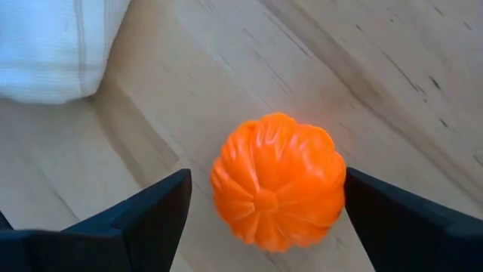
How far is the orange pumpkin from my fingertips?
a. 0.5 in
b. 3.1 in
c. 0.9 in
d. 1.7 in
c.
